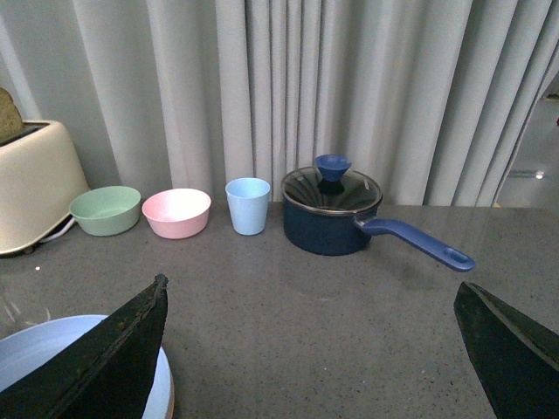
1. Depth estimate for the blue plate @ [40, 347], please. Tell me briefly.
Relative to the camera, the blue plate @ [40, 347] sits at a depth of 14.9 inches.
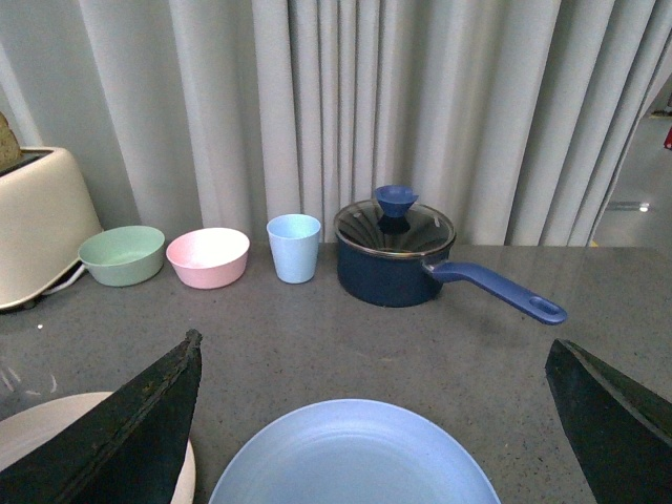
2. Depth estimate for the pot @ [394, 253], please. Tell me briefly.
Relative to the camera, the pot @ [394, 253] sits at a depth of 20.5 inches.
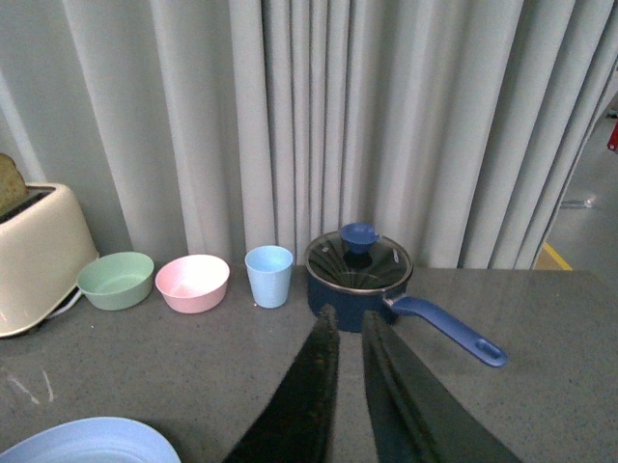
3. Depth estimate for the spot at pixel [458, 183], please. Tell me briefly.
Relative to the camera, the spot at pixel [458, 183] sits at a depth of 25.6 inches.
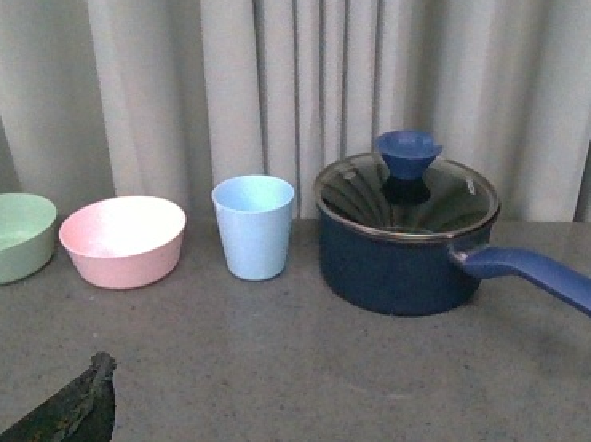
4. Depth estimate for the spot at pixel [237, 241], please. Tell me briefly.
Relative to the camera, the spot at pixel [237, 241] sits at a depth of 23.3 inches.
